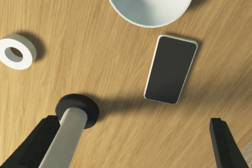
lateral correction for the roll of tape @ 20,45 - Left.
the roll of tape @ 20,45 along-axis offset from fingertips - 11.3 in.
